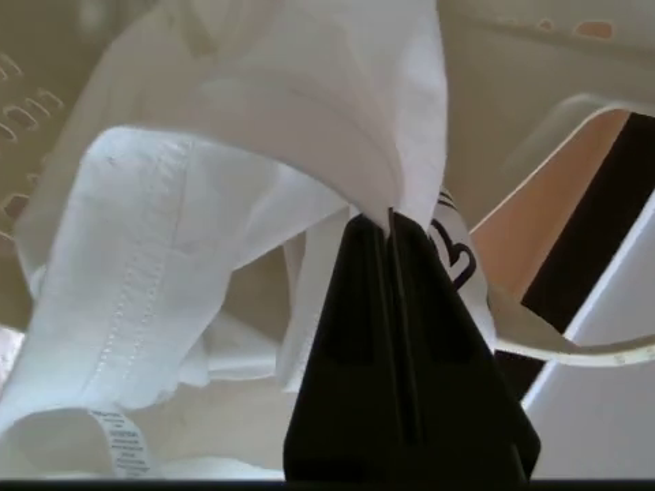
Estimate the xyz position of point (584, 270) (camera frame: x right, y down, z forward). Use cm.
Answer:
(37.8, 3.7, 61.9)

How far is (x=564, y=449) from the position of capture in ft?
1.948

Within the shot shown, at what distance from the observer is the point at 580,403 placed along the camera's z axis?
0.589 m

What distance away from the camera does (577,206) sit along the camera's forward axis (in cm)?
61.0

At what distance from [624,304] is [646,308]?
0.091 ft

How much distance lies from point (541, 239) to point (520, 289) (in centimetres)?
8.4

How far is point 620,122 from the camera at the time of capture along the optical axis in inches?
22.58

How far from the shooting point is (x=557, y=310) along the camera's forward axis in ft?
2.105

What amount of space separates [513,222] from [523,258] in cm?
6.8

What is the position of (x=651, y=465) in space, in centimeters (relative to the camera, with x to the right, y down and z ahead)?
(38.0, 25.9, 48.3)

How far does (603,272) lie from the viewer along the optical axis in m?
0.598

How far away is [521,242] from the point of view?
607 millimetres

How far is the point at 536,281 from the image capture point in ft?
2.141

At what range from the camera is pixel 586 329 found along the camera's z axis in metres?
0.602

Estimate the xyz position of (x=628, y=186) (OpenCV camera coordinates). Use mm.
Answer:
(423, -84, 587)
